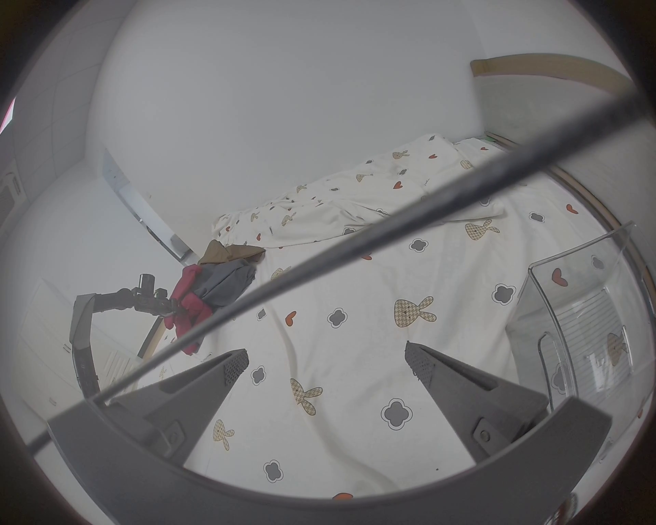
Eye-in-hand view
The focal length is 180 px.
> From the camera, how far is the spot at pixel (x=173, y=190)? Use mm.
1318 mm.
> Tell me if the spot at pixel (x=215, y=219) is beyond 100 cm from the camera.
Yes.
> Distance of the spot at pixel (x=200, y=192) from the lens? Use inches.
50.6 in.
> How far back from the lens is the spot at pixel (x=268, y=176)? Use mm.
1099 mm.
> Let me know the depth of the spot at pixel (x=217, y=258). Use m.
0.684 m.
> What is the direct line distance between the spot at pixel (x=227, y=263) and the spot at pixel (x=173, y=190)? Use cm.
147.7 cm.
